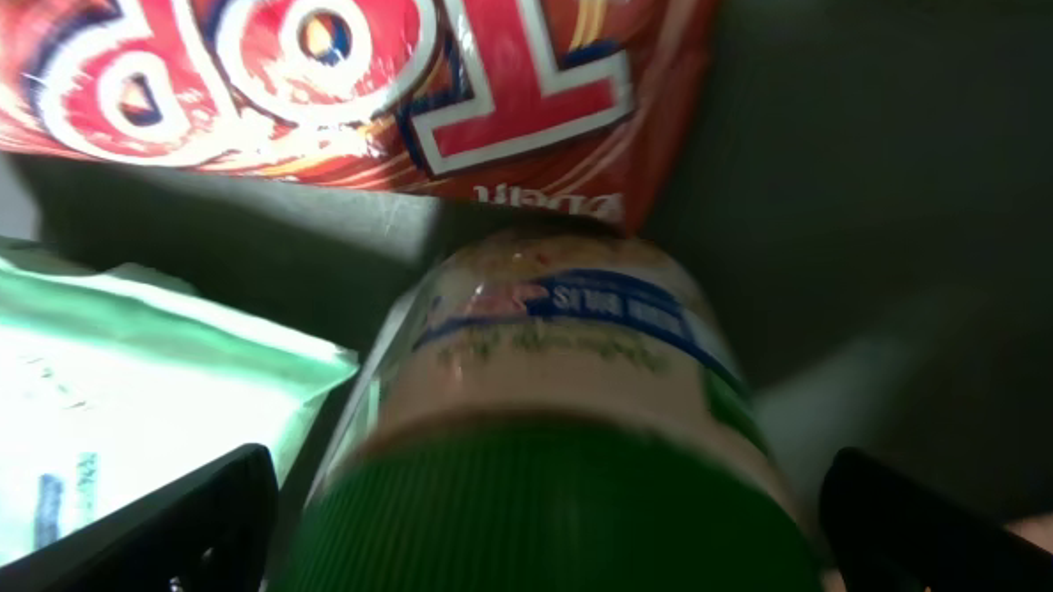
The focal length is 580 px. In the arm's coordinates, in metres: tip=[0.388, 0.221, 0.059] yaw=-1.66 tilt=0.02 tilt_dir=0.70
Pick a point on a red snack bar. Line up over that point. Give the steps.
Red snack bar: pixel (479, 78)
Where the gripper would land: (542, 364)
Error right in the image ≈ -0.010 m
Error up in the image ≈ 0.061 m
Image right, in the arm's axes = (cos(yaw), sin(yaw)) = (cos(-1.66), sin(-1.66)) = (-0.089, -0.996)
Image up, in the arm's axes = (-sin(yaw), cos(yaw)) = (0.996, -0.089)
Move = error right × image right + error up × image up = -0.010 × (-0.089, -0.996) + 0.061 × (0.996, -0.089) = (0.062, 0.005) m
Goal = tip + move = (0.388, 0.221) + (0.062, 0.005) = (0.450, 0.226) m
Length of the move = √(0.062² + 0.005²) = 0.062 m
Lined up before moving (within 0.02 m)? 0.062 ≥ 0.02, so no
